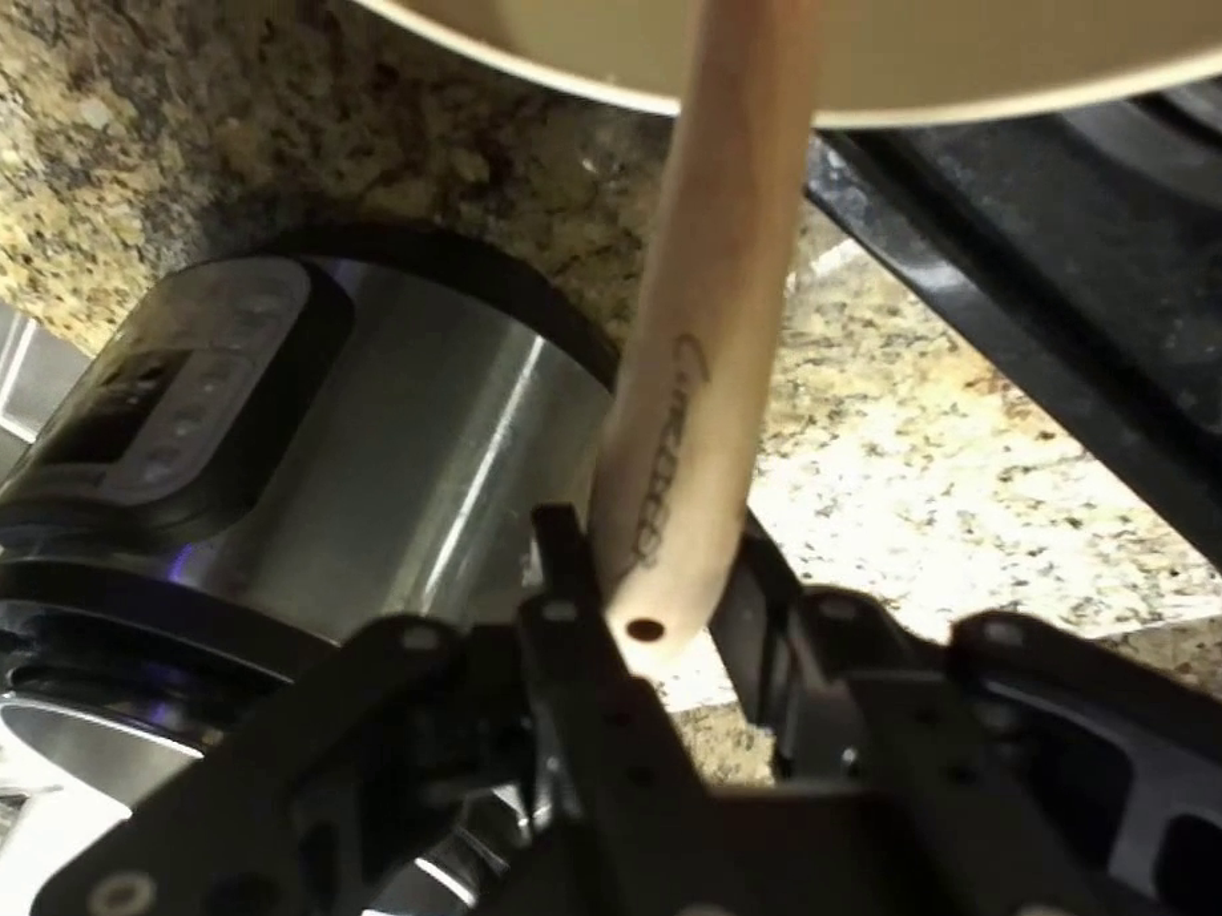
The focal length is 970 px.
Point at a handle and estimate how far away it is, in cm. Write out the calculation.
Location: (672, 480)
Opposite edges: (635, 319), (775, 346)
Size in pixels = √((775 - 635)² + (346 - 319)²) = 143 px
Actual size ≈ 2.1 cm
Distance = focal length × actual size / size in pixels = 970 × 2.1 / 143 = 14.2 cm
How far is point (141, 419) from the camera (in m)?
0.300
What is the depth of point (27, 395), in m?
0.960
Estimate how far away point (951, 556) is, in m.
0.434
